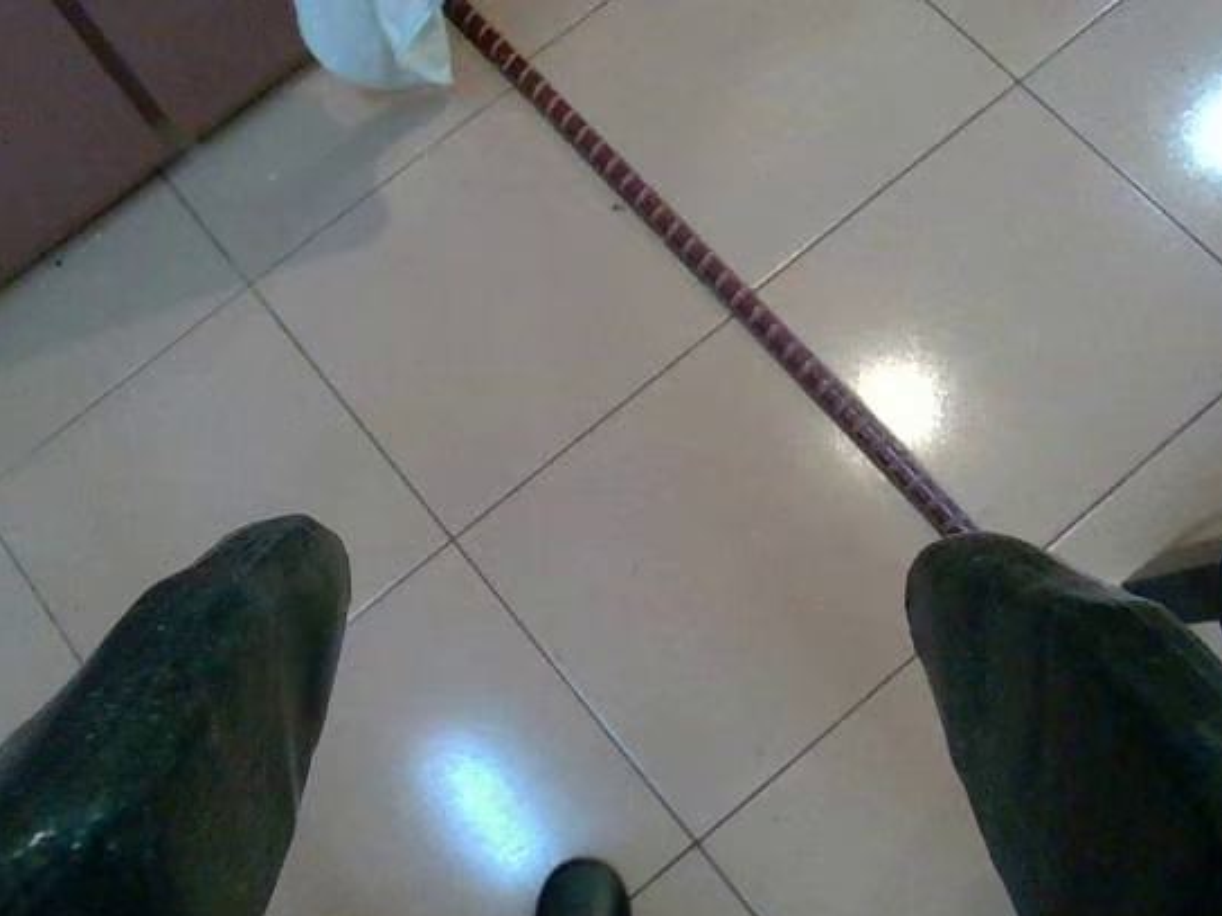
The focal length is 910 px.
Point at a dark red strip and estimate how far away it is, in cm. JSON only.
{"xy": [788, 349], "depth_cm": 73.8}
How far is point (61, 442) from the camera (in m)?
0.792
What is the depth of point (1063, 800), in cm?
7.4
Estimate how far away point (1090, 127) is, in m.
0.771
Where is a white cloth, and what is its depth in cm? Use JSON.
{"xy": [374, 43], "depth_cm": 70.5}
